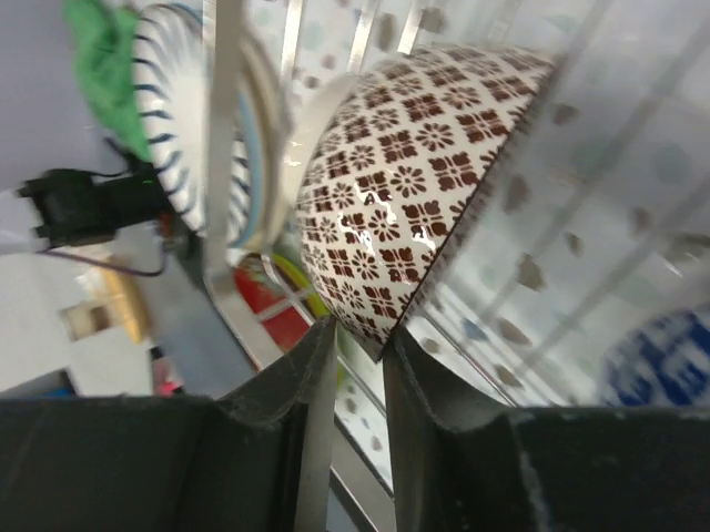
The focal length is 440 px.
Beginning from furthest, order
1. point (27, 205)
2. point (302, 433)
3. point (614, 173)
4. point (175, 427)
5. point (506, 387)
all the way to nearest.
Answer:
point (27, 205) → point (506, 387) → point (614, 173) → point (302, 433) → point (175, 427)

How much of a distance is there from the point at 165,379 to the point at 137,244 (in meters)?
0.359

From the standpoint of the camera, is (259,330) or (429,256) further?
(259,330)

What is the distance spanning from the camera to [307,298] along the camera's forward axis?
343 mm

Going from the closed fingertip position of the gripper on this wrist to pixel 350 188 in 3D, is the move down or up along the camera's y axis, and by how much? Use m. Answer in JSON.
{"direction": "up", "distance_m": 0.039}

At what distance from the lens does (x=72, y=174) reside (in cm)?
49.9

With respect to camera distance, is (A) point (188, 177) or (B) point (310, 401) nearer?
(B) point (310, 401)

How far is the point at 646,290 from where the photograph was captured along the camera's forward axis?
18.0 centimetres

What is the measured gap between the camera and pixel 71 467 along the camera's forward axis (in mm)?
31

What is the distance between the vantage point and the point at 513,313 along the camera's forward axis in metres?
0.234

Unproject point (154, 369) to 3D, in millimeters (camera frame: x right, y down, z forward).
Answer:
(-459, 213, 952)

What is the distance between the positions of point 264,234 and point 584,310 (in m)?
0.265

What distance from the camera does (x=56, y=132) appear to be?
74.5 cm

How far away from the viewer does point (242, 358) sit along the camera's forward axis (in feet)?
1.865

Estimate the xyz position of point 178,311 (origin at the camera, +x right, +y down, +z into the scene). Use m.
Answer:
(-0.309, 0.065, 0.724)

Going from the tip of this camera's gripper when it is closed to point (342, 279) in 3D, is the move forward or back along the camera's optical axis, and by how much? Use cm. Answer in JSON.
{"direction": "back", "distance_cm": 3.1}

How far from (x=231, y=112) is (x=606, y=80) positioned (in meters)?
0.146

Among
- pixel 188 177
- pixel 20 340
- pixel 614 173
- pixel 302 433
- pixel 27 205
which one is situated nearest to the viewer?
pixel 302 433

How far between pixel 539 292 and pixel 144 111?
0.413 meters

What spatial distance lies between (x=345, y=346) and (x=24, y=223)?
38.9 cm

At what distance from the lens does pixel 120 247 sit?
0.866 metres

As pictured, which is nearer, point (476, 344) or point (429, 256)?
point (429, 256)

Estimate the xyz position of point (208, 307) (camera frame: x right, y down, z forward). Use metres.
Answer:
(-0.215, 0.048, 0.600)

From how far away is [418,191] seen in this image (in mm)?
101

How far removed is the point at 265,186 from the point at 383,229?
0.818 ft

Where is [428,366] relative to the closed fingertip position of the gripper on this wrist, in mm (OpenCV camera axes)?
(16, 3, -51)

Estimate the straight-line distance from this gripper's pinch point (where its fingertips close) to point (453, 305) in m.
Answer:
0.129
